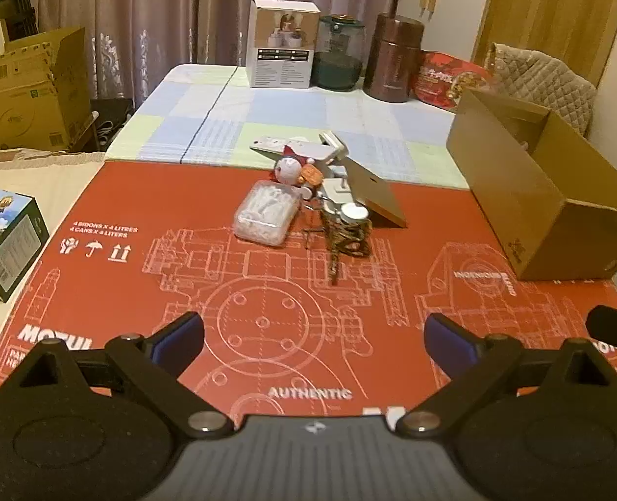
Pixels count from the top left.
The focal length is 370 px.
- depth at the red packet at (452,77): 0.74 m
- dist the tan board at (375,194) to the red packet at (452,77): 0.50 m
- the white cat figurine at (289,168) z-depth: 0.47 m
- the white carton at (282,45) camera range: 0.67 m
- distance from camera to the small white-lidded jar at (354,214): 0.42 m
- nearer to lens (the brown canister at (396,59) / the red printed mat at (276,309)): the red printed mat
